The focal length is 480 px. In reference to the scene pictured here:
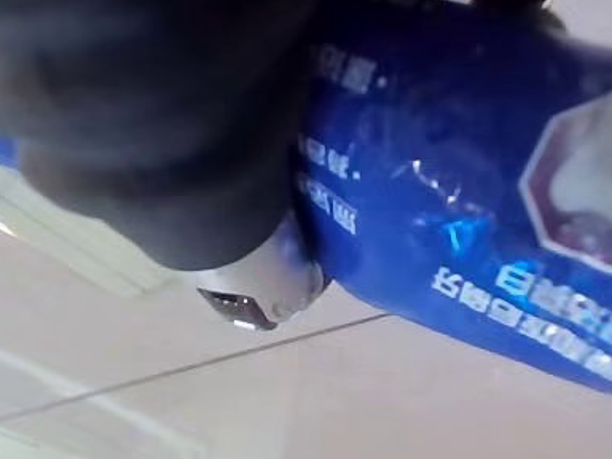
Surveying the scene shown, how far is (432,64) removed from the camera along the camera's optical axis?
80 mm

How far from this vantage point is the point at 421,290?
0.284 feet

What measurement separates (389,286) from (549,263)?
0.028 m

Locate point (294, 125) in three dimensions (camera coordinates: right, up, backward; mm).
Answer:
(-2, 18, -81)

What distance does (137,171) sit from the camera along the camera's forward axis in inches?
2.71

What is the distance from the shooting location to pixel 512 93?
0.076m

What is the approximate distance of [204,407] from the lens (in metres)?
0.703

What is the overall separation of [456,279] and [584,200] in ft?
0.075

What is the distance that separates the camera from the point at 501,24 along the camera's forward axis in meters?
0.081

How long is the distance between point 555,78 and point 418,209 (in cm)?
2.9

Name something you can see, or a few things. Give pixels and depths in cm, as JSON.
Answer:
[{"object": "toothpaste tube", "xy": [580, 206], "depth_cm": 7.1}]

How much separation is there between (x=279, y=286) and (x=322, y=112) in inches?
1.40

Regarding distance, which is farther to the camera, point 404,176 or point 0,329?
point 0,329

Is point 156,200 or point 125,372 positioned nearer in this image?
point 156,200

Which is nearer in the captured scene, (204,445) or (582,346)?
(582,346)

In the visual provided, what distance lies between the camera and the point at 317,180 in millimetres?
92

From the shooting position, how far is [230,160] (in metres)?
0.071

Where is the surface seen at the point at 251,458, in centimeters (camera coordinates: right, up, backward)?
(-9.1, -38.2, -79.5)
